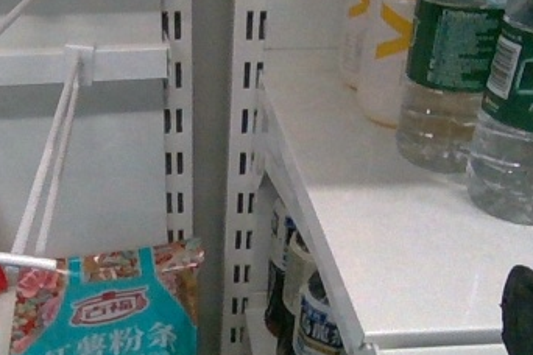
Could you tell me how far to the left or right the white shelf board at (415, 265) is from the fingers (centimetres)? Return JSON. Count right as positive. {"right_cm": 11.9}
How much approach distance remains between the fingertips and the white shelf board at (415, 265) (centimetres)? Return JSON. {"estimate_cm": 19.5}
